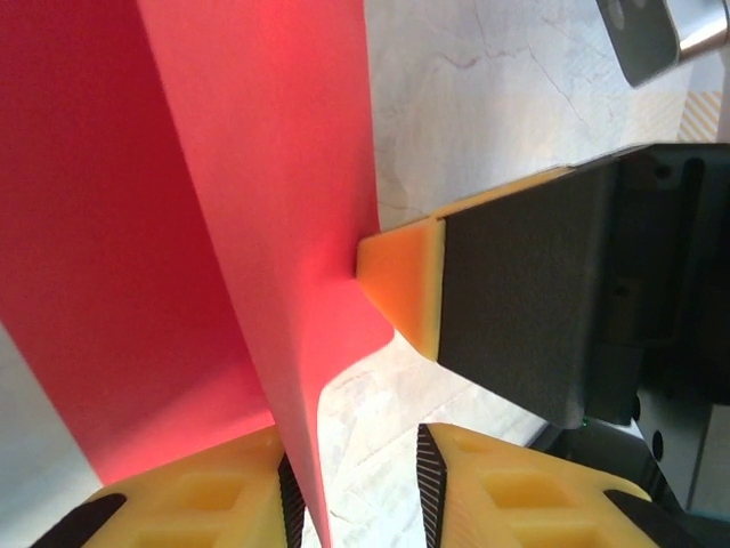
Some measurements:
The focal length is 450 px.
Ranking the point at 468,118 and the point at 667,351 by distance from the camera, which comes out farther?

The point at 468,118

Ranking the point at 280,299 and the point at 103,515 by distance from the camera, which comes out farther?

The point at 280,299

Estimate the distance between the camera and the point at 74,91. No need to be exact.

About 7 cm

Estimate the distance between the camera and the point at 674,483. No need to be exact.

About 9 cm

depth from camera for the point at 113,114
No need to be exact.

About 8 cm

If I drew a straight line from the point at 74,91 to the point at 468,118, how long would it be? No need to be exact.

About 13 cm

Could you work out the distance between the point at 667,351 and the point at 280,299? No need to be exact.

About 9 cm

